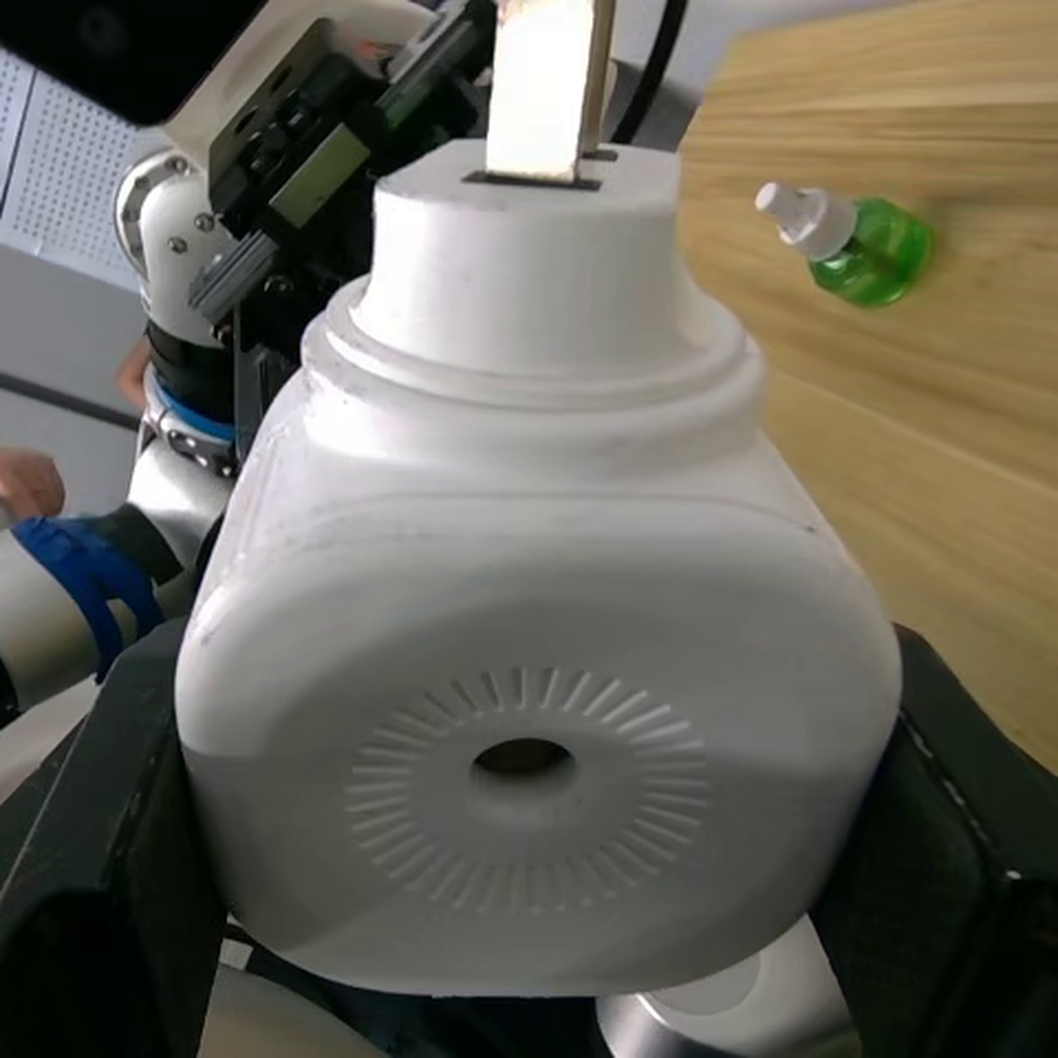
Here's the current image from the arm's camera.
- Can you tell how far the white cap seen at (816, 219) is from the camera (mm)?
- 371 mm.
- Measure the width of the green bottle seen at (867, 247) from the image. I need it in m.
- 0.038 m.
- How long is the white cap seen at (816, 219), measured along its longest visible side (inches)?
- 1.8 in.
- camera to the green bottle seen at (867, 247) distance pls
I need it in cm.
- 37.9 cm.
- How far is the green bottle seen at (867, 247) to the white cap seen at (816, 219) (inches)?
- 1.1 in.
